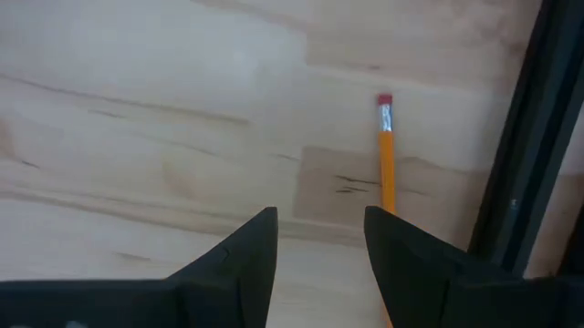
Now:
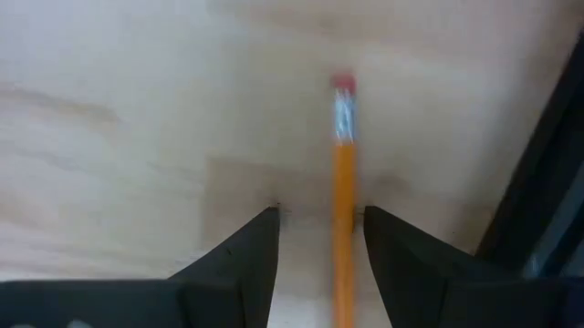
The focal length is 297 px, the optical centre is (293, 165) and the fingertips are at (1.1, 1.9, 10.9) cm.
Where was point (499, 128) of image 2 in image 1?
[484, 120]
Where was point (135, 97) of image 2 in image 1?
[259, 112]
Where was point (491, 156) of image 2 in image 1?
[481, 137]
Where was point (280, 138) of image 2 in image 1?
[347, 134]
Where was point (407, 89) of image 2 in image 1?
[423, 102]
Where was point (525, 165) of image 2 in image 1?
[504, 141]
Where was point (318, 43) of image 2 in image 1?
[369, 77]
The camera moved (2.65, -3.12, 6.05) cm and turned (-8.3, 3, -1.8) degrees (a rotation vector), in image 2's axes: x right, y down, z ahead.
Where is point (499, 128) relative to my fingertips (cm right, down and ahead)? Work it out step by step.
Same point in image 1: (484, 120)
Lens distortion: small
With the camera's turn undone = (484, 120) rotated by (8.3, -3, 1.8) degrees = (470, 83)
Disparity in y = 83 - 128 = -45 px
Pixels from centre = 83 - 165 = -82 px
Depth = (focal length · move down - pixels from centre · move ahead) / disparity = (297 · (-3.12) - (-82) · 6.05) / (-45) = (-926.64 - (-496.1)) / (-45) = -430.54 / (-45) = 9.6 cm
Right of the camera = (x - centre x) · depth / focal length = (499 - 293) · 9.6 / 297 = 6.7 cm
Down from the camera = (y - centre y) · depth / focal length = (128 - 165) · 9.6 / 297 = -1.2 cm
Offset = (right, down, depth) - fingertips = (6.7, -1.2, 9.6) - (1.1, 1.9, 10.9) = (5.6, -3.1, -1.3) cm
Would the fingertips close on that exact spot? no
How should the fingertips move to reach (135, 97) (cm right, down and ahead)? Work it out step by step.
Same point in image 1: (259, 112)
Lens distortion: small
With the camera's turn undone = (259, 112) rotated by (8.3, -3, 1.8) degrees = (244, 64)
Disparity in x = 244 - 135 = 109 px
Pixels from centre = 244 - 293 = -49 px
Depth = (focal length · move right - pixels from centre · move ahead) / disparity = (297 · 2.65 - (-49) · 6.05) / 109 = (787.05 - (-296.45)) / 109 = 1083.5 / 109 = 9.9 cm
Right of the camera = (x - centre x) · depth / focal length = (135 - 293) · 9.9 / 297 = -5.3 cm
Down from the camera = (y - centre y) · depth / focal length = (97 - 165) · 9.9 / 297 = -2.3 cm
Offset = (right, down, depth) - fingertips = (-5.3, -2.3, 9.9) - (1.1, 1.9, 10.9) = (-6.4, -4.2, -1.0) cm
Would the fingertips close on that exact spot? no
